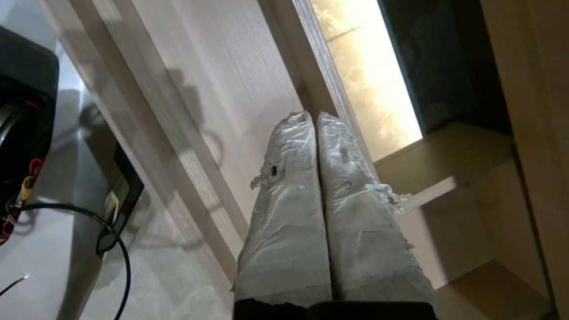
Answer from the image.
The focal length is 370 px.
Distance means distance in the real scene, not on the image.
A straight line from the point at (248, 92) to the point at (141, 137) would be 17 cm long.
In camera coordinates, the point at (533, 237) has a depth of 50 cm.
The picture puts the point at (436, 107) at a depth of 54 cm.
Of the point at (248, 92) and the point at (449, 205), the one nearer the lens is the point at (248, 92).
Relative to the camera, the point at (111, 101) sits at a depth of 29 cm.
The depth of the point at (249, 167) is 48 cm.
